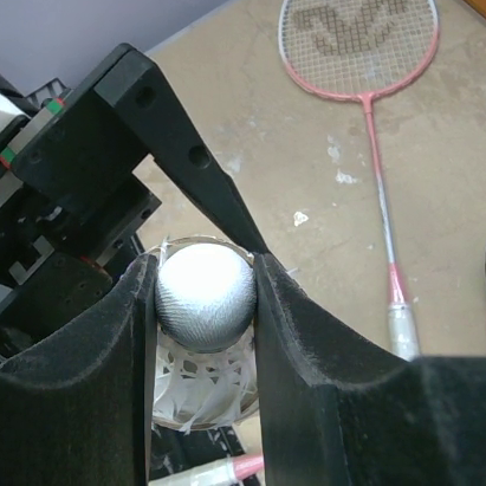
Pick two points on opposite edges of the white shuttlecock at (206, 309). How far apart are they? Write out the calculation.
Actual size ≈ 2.6 cm
Edge pixels: (206, 244), (206, 351)
Size in the image = 351 - 244 = 107 px
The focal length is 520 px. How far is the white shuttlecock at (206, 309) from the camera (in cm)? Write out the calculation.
Distance from the camera = focal length × actual size / size in the image = 520 × 2.6 / 107 = 12.6 cm
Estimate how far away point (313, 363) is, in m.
0.072
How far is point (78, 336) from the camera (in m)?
0.086
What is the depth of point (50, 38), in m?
0.710
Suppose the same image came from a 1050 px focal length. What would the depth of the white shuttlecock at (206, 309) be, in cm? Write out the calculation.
Distance from the camera = focal length × actual size / size in the image = 1050 × 2.6 / 107 = 25.5 cm
